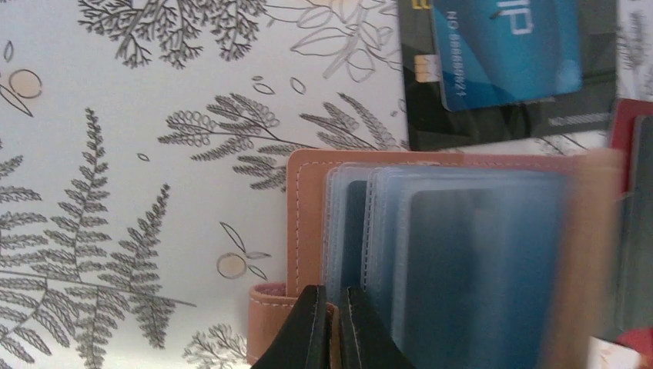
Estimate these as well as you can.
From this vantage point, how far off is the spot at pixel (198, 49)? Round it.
0.09 metres

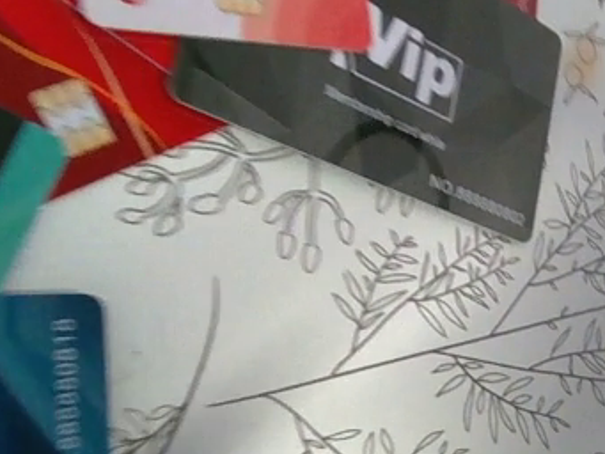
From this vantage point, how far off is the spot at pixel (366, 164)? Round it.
0.16 metres

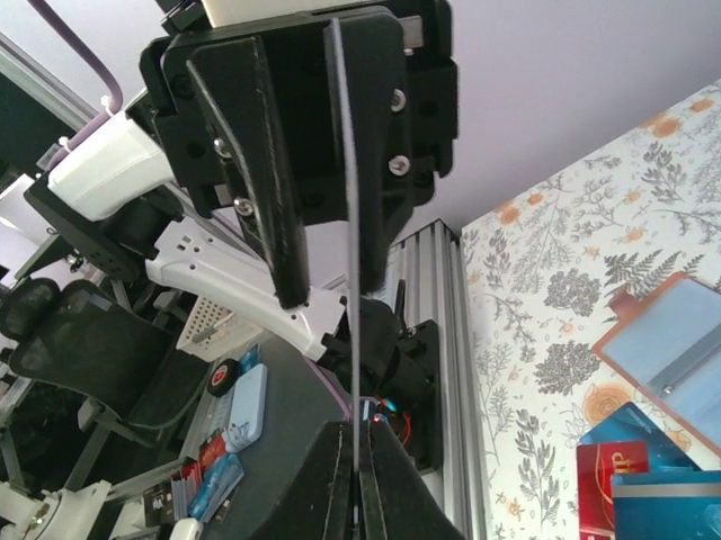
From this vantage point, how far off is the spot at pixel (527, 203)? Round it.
0.66 metres

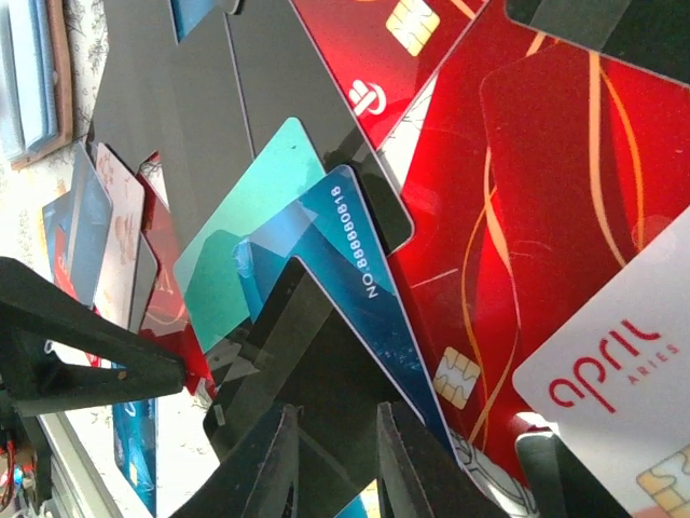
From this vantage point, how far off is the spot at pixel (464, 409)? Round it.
0.09 metres

